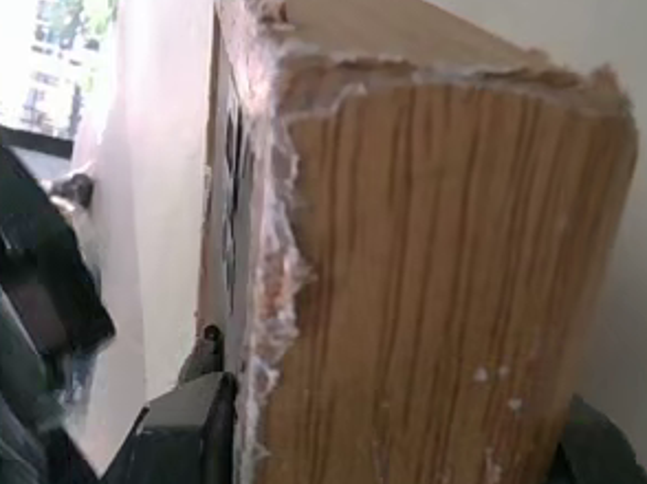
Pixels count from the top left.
The range from the camera to the surface at (379, 381) is three inches.
The camera is separated from the surface at (430, 364) by three inches.
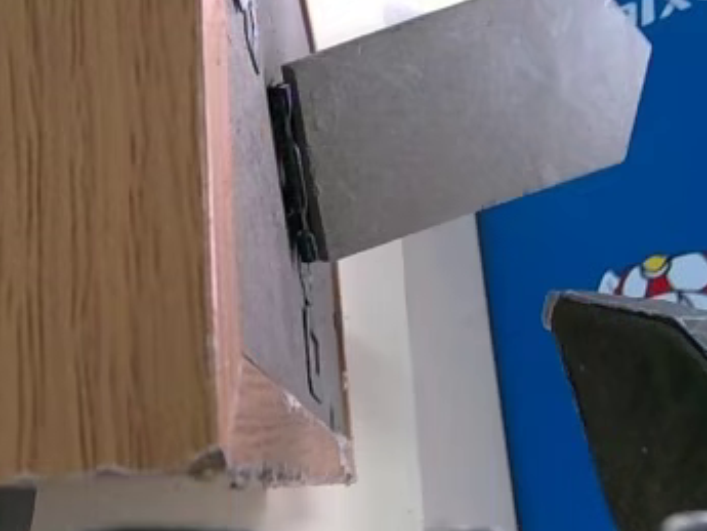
The range from the camera to the surface at (248, 13) is three inches.
The camera is separated from the surface at (656, 411) by three inches.
